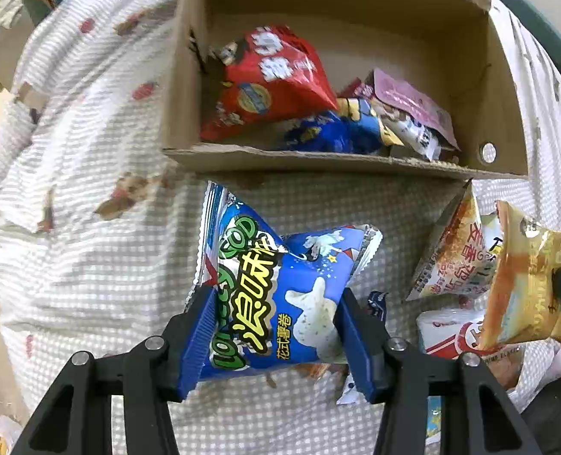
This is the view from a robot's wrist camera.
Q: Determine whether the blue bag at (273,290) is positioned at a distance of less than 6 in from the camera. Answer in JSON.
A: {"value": true}
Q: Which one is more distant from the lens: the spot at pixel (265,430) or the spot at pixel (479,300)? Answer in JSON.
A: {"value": "spot at pixel (479,300)"}
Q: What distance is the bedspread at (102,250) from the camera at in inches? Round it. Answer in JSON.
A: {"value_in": 7}
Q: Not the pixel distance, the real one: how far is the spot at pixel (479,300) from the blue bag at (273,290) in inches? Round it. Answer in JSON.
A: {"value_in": 9}
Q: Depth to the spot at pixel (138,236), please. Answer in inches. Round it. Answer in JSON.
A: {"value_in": 7}
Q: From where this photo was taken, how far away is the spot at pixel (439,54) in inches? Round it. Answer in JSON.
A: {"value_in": 9}
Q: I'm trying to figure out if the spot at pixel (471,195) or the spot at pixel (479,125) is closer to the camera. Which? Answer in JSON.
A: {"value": "spot at pixel (471,195)"}
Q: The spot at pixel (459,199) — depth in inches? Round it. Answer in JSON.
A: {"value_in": 6}
